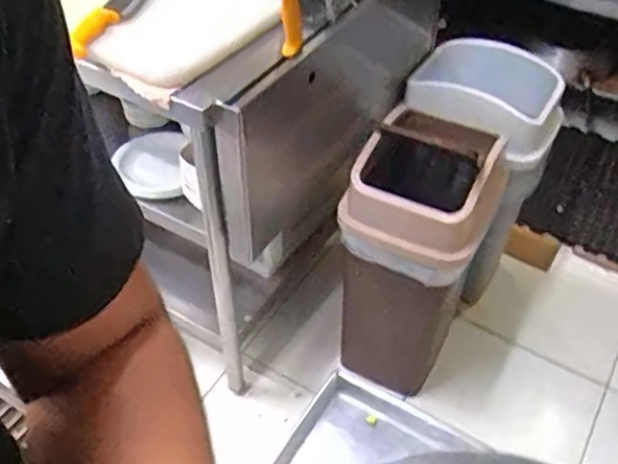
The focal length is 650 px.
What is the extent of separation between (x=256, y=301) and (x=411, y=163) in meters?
0.56

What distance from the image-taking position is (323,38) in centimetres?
111.4

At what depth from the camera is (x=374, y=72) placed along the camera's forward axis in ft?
4.92

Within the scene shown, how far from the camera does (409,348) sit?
4.593 feet

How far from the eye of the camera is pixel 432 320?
4.437 feet

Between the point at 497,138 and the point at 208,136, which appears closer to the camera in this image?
the point at 208,136

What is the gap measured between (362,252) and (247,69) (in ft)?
1.33

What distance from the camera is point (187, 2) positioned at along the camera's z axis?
3.919 ft

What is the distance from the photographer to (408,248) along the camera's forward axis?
1.19 m

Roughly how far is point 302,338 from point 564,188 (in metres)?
1.54

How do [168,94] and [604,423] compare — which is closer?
[168,94]

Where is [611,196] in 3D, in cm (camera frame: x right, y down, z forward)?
(115.5, -13.4, 247.1)

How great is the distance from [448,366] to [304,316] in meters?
0.54

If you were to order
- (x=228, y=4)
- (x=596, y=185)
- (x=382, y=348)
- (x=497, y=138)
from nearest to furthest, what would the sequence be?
(x=228, y=4) < (x=497, y=138) < (x=382, y=348) < (x=596, y=185)

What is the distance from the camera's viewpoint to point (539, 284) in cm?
177.5

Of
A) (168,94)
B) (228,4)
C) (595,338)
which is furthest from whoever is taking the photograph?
(595,338)

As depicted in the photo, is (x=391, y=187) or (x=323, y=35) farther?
(x=391, y=187)

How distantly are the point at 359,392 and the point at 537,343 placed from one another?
1.14 m

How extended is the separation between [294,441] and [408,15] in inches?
44.13

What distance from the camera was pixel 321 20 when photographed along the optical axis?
3.654ft

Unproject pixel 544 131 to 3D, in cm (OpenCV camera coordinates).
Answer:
(51.6, -22.1, 141.8)

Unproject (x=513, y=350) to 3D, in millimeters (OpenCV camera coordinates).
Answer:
(523, 304, 1658)

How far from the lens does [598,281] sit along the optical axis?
178.5cm
